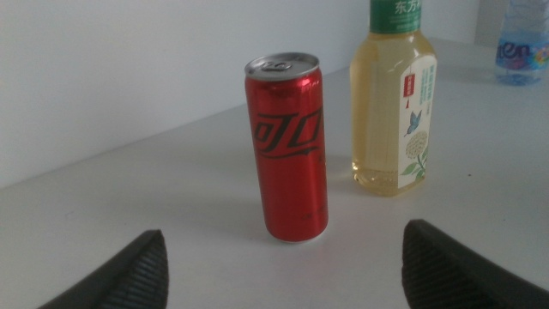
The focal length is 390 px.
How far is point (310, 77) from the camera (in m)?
0.261
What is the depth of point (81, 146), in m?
0.529
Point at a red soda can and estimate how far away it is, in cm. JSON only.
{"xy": [289, 148], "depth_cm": 28.2}
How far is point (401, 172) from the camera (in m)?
0.372
